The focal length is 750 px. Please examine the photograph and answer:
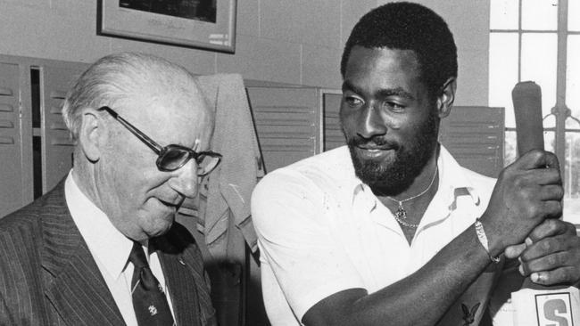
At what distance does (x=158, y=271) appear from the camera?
148 centimetres

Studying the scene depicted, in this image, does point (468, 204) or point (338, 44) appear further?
point (338, 44)

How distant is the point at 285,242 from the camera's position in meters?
1.61

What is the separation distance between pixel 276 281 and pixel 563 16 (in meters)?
3.77

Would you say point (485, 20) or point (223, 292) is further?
point (485, 20)

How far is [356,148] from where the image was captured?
169 cm

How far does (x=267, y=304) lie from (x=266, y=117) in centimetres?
155

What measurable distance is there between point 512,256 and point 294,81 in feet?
8.98

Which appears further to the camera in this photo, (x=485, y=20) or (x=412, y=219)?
(x=485, y=20)

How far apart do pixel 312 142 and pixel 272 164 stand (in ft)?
0.66

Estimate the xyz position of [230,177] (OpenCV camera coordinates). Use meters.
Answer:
(-0.21, 0.05, 2.73)

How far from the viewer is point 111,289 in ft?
4.31

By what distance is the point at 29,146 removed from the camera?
250 cm

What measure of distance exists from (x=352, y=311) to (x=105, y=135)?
1.90 feet

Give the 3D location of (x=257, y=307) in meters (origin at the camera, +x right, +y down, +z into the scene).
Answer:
(-0.14, 0.61, 3.18)

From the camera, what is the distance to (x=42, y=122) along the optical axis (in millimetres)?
2516

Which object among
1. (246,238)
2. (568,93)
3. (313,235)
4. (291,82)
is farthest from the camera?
(568,93)

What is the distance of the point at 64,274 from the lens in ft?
4.06

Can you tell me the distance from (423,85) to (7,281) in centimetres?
102

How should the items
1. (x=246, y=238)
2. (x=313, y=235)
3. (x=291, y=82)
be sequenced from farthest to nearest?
1. (x=291, y=82)
2. (x=246, y=238)
3. (x=313, y=235)

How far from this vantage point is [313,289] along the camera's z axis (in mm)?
1521

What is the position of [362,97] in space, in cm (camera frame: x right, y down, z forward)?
(16, -15, 167)

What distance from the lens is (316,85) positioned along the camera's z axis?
4164mm
